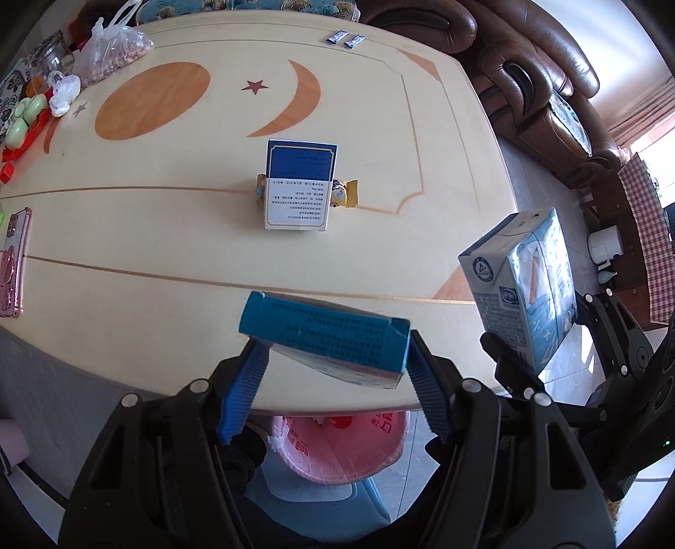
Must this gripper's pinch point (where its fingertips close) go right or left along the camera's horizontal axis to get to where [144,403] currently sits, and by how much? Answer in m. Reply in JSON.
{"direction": "left", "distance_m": 0.066}

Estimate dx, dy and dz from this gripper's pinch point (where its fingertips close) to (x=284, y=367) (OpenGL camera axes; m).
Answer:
(-0.050, -0.055, -0.098)

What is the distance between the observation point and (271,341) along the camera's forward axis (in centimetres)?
8.6

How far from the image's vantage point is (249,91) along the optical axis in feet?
0.96

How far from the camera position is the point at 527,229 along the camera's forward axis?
11.2cm

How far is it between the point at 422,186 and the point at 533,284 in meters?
0.24

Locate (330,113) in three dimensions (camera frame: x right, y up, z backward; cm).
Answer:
(-1.0, 21.9, -31.2)

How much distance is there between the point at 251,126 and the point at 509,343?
0.34m

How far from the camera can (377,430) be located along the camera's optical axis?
1.612 feet

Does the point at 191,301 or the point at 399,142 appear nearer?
the point at 191,301

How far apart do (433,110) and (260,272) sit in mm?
398

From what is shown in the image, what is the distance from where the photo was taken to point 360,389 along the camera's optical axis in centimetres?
24.1

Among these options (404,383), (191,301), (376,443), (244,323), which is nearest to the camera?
(244,323)

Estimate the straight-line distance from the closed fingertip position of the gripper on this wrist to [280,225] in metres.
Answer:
0.14

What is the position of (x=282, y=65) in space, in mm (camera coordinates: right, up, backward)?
(-92, 337, -319)

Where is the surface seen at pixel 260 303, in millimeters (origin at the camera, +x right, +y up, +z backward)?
(-28, -11, -92)

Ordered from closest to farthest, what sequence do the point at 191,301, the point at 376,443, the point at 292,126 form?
the point at 191,301
the point at 292,126
the point at 376,443

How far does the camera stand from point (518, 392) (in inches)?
4.33

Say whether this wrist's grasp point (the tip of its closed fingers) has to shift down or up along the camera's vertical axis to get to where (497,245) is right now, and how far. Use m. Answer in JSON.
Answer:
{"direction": "up", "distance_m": 0.048}

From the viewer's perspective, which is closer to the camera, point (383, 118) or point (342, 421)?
point (383, 118)

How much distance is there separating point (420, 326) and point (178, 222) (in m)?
0.28

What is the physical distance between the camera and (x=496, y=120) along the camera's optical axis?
103.7 cm

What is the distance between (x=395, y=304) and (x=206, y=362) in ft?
0.66

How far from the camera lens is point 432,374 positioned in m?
0.08

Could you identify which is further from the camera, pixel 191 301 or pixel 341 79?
pixel 341 79

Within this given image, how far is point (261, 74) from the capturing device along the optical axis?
305mm

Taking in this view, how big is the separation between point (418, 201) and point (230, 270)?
0.774 feet
